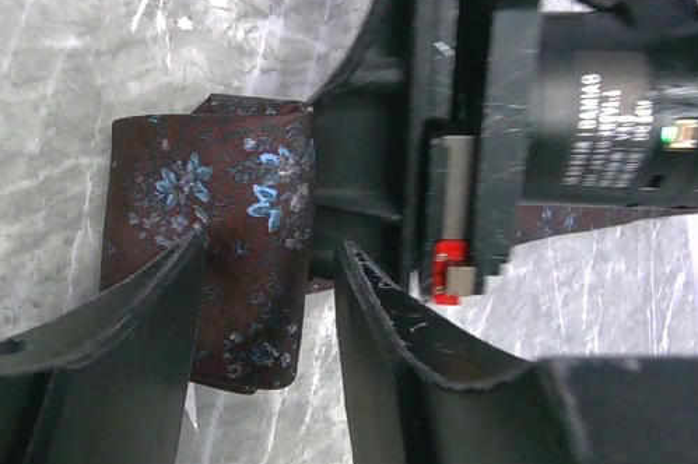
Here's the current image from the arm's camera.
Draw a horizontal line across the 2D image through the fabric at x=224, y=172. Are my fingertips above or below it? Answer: Below
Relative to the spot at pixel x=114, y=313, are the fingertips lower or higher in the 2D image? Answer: Higher
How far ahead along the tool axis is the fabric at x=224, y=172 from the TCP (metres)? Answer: 0.017 metres
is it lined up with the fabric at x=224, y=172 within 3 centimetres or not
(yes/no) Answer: Yes
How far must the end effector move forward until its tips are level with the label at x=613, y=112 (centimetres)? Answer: 2.0 centimetres
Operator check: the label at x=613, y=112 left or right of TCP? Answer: Right
